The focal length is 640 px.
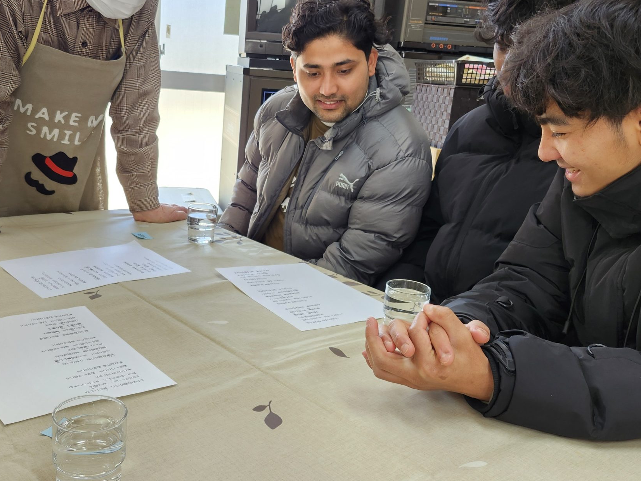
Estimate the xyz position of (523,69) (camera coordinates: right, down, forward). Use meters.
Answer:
(0.29, -0.24, 0.94)

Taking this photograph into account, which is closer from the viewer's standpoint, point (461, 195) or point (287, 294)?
point (287, 294)

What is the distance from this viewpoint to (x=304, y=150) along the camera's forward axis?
1807mm

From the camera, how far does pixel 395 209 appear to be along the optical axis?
1.66 metres

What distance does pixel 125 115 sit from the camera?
63.8 inches

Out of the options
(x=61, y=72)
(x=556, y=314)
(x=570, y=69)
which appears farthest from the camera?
(x=61, y=72)

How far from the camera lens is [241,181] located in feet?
6.58

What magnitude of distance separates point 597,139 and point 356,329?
442 millimetres

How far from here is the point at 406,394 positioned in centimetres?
83

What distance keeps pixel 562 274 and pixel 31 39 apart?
1.25 metres

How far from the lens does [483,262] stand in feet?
4.85

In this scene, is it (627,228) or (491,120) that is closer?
(627,228)

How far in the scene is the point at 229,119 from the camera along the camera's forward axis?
3.54 meters

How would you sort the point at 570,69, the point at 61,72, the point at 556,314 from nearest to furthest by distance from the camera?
the point at 570,69
the point at 556,314
the point at 61,72

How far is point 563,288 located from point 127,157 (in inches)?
43.4

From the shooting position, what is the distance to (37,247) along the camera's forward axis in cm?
129

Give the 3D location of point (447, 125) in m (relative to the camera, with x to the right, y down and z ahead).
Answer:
(0.53, -0.49, 2.75)

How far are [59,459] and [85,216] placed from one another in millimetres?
1088

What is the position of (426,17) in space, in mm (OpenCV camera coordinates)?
(525, -1119, 3249)

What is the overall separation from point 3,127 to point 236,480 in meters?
1.17

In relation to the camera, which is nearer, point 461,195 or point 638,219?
point 638,219

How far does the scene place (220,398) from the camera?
30.3 inches

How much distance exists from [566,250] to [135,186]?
103cm
